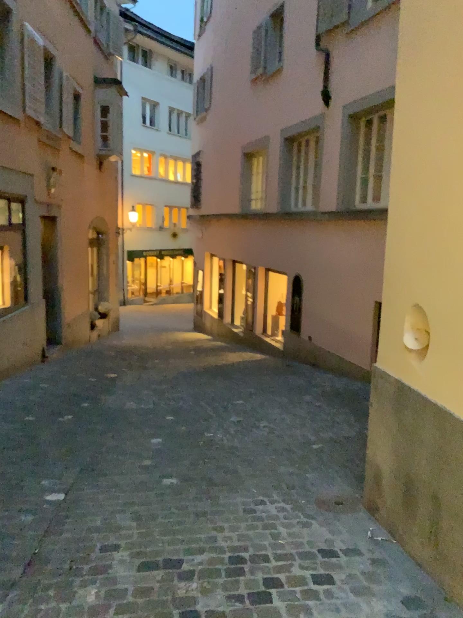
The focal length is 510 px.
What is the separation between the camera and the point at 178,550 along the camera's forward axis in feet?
8.55

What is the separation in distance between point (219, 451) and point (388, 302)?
6.47ft

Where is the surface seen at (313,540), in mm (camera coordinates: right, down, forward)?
(433, 1243, 2686)

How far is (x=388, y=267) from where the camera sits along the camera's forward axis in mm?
2797

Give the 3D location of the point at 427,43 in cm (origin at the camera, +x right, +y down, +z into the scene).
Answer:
(91, -120, 239)

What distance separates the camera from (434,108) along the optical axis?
236 centimetres

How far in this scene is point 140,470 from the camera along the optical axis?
146 inches

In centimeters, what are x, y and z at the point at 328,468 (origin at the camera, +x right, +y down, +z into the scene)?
(70, 120, 371)

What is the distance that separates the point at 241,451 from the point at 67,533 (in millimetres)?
1617

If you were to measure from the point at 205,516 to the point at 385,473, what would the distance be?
1.05 metres

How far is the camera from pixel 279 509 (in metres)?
3.05

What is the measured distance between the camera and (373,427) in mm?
2957

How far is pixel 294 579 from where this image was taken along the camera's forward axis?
92.3 inches

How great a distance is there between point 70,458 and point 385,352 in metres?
2.53

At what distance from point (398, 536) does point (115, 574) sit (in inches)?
56.4

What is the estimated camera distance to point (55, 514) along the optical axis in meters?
3.02

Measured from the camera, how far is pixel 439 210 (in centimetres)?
234
